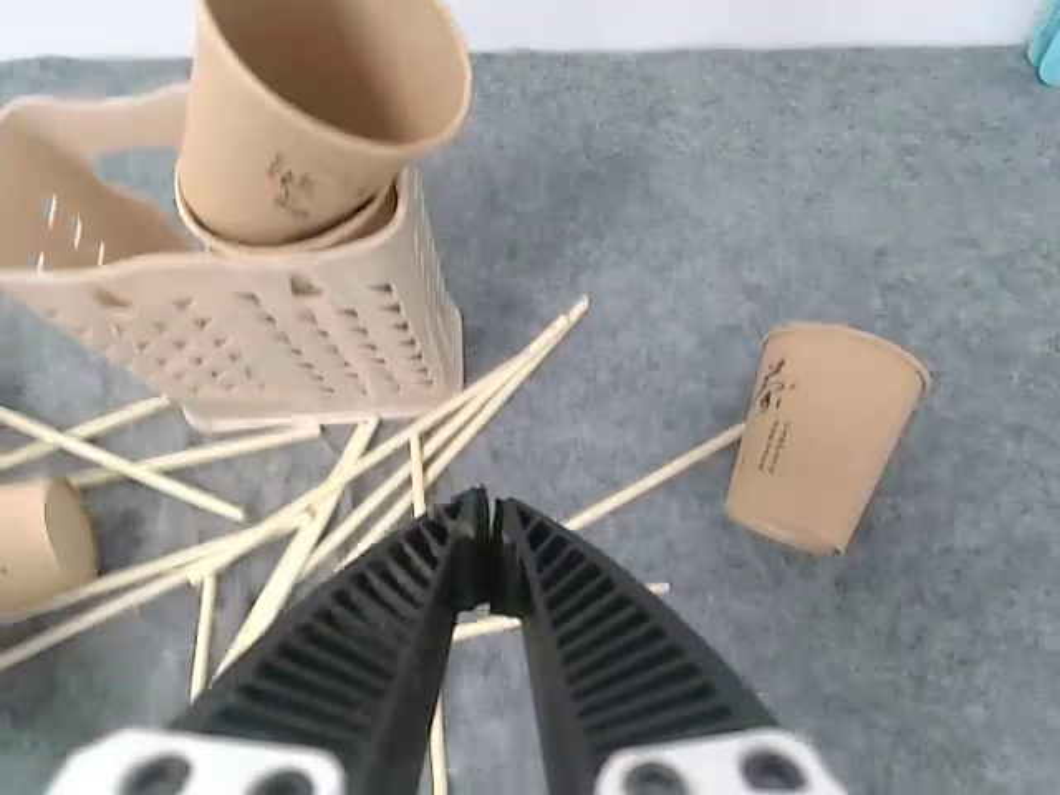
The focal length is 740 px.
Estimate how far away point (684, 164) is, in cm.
45.5
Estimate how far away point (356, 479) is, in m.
0.374
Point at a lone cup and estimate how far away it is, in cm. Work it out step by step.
Location: (820, 434)
Edge pixels: (751, 401), (884, 467)
Size in pixels = √((884 - 751)² + (467 - 401)²) = 148 px
Physical size ≈ 6.2 cm
Distance = focal length · physical size / size in pixels = 740 · 6.2 / 148 = 31.0 cm
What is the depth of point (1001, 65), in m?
0.483
